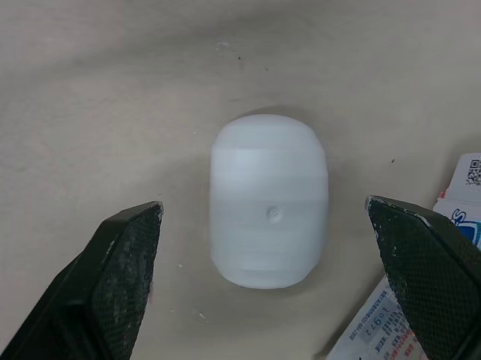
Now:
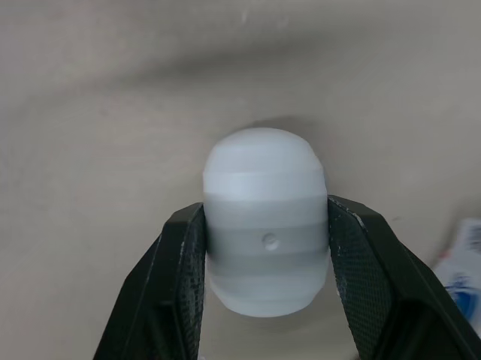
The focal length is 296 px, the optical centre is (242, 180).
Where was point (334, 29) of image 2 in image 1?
out of view
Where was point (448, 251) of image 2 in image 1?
[447, 189]
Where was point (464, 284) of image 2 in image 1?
[465, 218]
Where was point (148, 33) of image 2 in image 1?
out of view
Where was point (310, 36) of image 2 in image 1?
out of view
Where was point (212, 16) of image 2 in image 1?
out of view
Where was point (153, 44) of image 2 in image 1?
out of view
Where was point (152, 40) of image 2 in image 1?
out of view
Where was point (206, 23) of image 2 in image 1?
out of view
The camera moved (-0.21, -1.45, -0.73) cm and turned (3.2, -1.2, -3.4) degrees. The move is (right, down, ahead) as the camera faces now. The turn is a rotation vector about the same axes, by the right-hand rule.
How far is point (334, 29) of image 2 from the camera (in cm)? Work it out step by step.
Same point in image 1: out of view, so can't triangulate
Depth ≈ 11.8 cm
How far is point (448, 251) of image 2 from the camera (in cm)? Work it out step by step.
Same point in image 1: (447, 189)
Lens distortion: small
With the camera's turn undone = (447, 189) rotated by (-3.2, 1.2, 3.4) degrees = (456, 218)
Parallax in y = 218 − 251 = -33 px
Pixels from centre = 218 − 180 = 38 px
Depth = (focal length × move down − pixels from centre × move ahead) / parallax = (296 × (-1.45) − 38 × (-0.73)) / (-33) = (-429.2 − (-27.74)) / (-33) = -401.46 / (-33) = 12.2 cm
